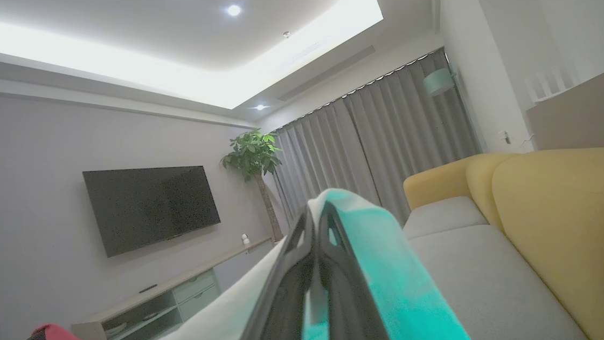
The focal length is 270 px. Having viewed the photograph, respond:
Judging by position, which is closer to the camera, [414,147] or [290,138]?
[414,147]

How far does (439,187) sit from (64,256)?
334.1 centimetres

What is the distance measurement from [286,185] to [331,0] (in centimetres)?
270.6

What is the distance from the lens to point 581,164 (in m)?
0.59

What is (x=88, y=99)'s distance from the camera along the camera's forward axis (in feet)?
8.42

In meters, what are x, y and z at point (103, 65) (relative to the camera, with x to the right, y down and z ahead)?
(-1.855, -0.977, 2.582)

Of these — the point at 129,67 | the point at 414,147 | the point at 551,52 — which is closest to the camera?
the point at 551,52

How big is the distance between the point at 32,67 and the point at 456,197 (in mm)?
3842

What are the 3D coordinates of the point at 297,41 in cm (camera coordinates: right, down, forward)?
(-4.8, -150.9, 325.7)

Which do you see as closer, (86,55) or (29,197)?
(29,197)

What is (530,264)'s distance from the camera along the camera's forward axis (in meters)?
0.94

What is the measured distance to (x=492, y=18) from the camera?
1.72 metres

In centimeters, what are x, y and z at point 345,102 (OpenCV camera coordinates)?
(68.0, -104.8, 419.6)

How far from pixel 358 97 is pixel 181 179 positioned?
2747 mm

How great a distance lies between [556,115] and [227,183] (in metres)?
3.37

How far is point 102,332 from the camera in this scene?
1702 mm

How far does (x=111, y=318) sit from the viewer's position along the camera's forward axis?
1796mm

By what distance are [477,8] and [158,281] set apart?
3.39 m

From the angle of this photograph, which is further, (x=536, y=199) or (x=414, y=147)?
(x=414, y=147)

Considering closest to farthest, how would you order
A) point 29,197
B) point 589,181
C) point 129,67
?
point 589,181, point 29,197, point 129,67

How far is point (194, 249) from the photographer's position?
9.422 feet

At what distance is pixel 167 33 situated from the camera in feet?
8.47

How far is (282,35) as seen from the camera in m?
3.10
